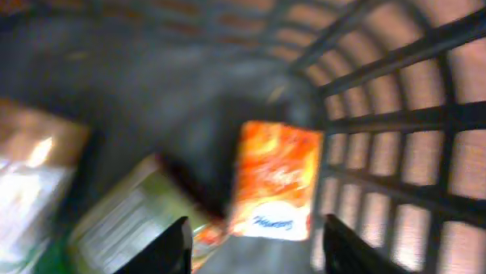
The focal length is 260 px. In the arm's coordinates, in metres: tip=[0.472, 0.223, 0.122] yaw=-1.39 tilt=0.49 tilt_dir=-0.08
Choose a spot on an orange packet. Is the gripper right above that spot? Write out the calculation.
Orange packet: at (274, 181)
Where the gripper would land: (241, 190)
Error right in the image ≈ 0.021 m
Error up in the image ≈ 0.006 m
Image right, in the arm's axes = (cos(yaw), sin(yaw)) = (cos(-1.39), sin(-1.39)) = (0.180, -0.984)
Image up, in the arm's axes = (-sin(yaw), cos(yaw)) = (0.984, 0.180)
Move = error right × image right + error up × image up = 0.021 × (0.180, -0.984) + 0.006 × (0.984, 0.180) = (0.010, -0.020) m
Target = tip + move = (0.472, 0.223) + (0.010, -0.020) = (0.482, 0.203) m
Distance to move = √(0.010² + (-0.020)²) = 0.022 m
Lined up (within 0.02 m)? 0.022 ≥ 0.02, so no
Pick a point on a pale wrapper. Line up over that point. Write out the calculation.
Pale wrapper: at (33, 185)
Where the gripper would land: (241, 190)
Error right in the image ≈ -0.112 m
Error up in the image ≈ 0.007 m
Image right, in the arm's axes = (cos(yaw), sin(yaw)) = (cos(-1.39), sin(-1.39)) = (0.180, -0.984)
Image up, in the arm's axes = (-sin(yaw), cos(yaw)) = (0.984, 0.180)
Move = error right × image right + error up × image up = -0.112 × (0.180, -0.984) + 0.007 × (0.984, 0.180) = (-0.013, 0.111) m
Target = tip + move = (0.472, 0.223) + (-0.013, 0.111) = (0.459, 0.334) m
Distance to move = √((-0.013)² + 0.111²) = 0.112 m
Already lined up (within 0.02 m)? 0.112 ≥ 0.02, so no
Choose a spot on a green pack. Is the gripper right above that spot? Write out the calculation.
Green pack: at (121, 225)
Where the gripper would land: (241, 190)
Error right in the image ≈ -0.058 m
Error up in the image ≈ -0.008 m
Image right, in the arm's axes = (cos(yaw), sin(yaw)) = (cos(-1.39), sin(-1.39)) = (0.180, -0.984)
Image up, in the arm's axes = (-sin(yaw), cos(yaw)) = (0.984, 0.180)
Move = error right × image right + error up × image up = -0.058 × (0.180, -0.984) + (-0.008) × (0.984, 0.180) = (-0.018, 0.056) m
Target = tip + move = (0.472, 0.223) + (-0.018, 0.056) = (0.454, 0.279) m
Distance to move = √((-0.018)² + 0.056²) = 0.059 m
Lined up (within 0.02 m)? 0.059 ≥ 0.02, so no
